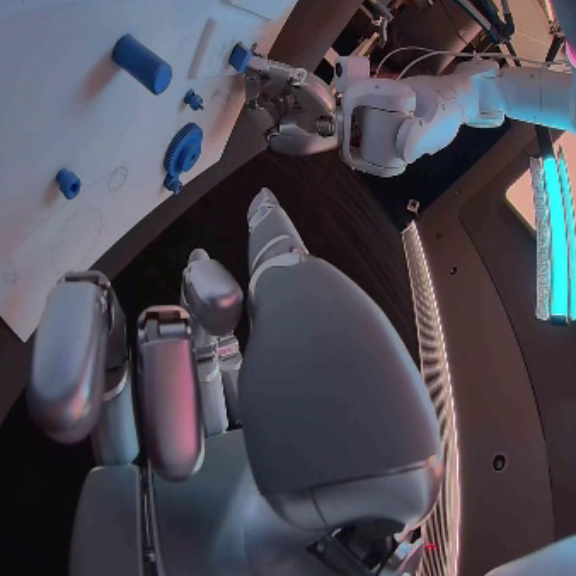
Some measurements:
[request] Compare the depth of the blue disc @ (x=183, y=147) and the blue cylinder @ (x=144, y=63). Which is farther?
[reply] the blue disc
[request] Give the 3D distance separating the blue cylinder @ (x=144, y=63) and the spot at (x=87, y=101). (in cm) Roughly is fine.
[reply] roughly 5 cm
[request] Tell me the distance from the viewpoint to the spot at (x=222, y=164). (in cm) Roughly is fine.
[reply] roughly 47 cm
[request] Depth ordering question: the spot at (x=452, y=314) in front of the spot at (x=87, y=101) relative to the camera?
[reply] nope
